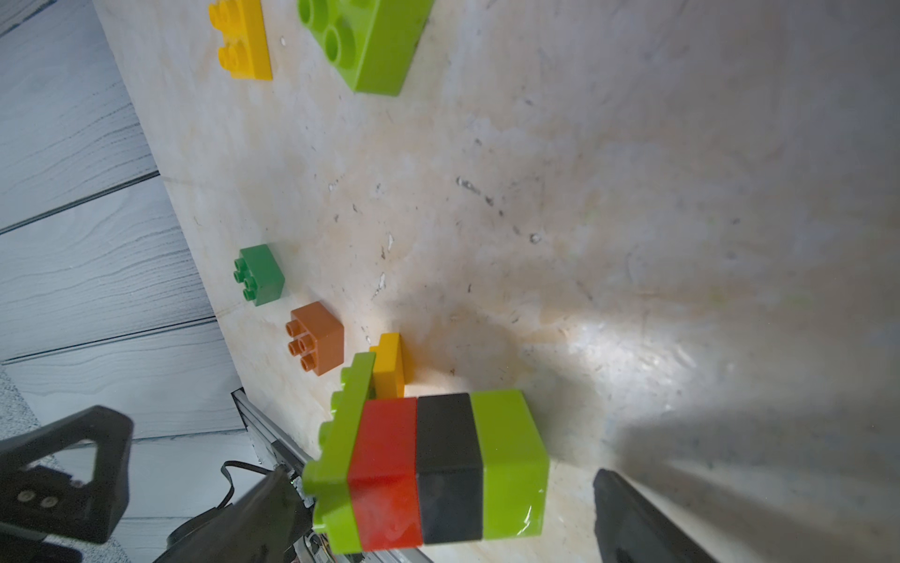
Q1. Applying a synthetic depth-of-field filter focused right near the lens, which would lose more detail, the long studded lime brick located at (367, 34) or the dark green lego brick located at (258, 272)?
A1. the dark green lego brick

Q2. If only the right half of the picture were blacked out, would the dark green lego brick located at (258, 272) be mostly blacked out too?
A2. no

